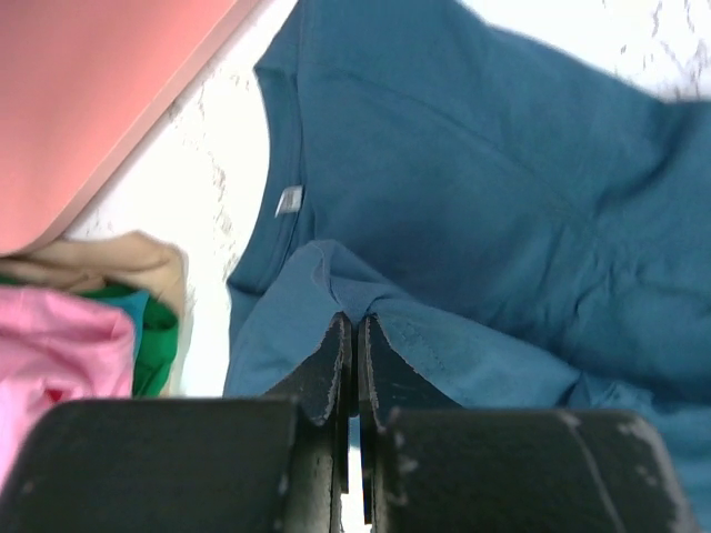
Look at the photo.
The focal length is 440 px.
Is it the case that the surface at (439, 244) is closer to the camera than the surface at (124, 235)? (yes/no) yes
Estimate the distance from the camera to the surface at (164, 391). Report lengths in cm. 31.6 cm
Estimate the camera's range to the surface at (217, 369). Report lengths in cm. 30.7 cm
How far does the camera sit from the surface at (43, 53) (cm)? 28.6 cm
